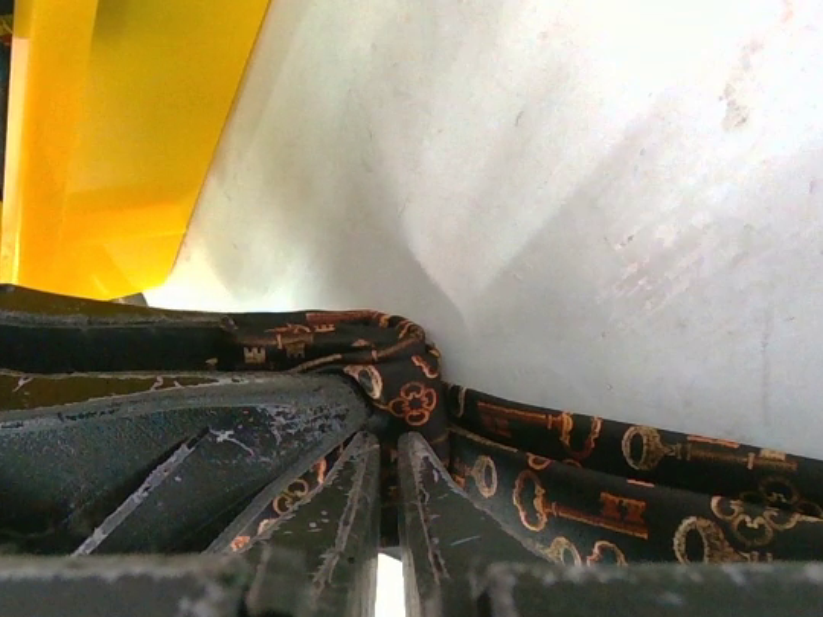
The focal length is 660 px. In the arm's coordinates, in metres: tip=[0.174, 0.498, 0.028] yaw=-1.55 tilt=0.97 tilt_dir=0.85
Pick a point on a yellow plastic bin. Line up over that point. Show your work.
Yellow plastic bin: at (125, 64)
Going straight down, the gripper lands at: (386, 445)
Gap right in the image ≈ -0.058 m
Gap up in the image ≈ 0.084 m
Image right, in the arm's axes = (cos(yaw), sin(yaw)) = (cos(-1.55), sin(-1.55)) = (0.021, -1.000)
Image up, in the arm's axes = (-sin(yaw), cos(yaw)) = (1.000, 0.021)
Move = gap right × image right + gap up × image up = -0.058 × (0.021, -1.000) + 0.084 × (1.000, 0.021) = (0.083, 0.060) m
Goal = tip + move = (0.174, 0.498) + (0.083, 0.060) = (0.257, 0.558) m
Distance to move = √(0.083² + 0.060²) = 0.102 m
Lined up before the move (within 0.02 m)? 0.102 ≥ 0.02, so no
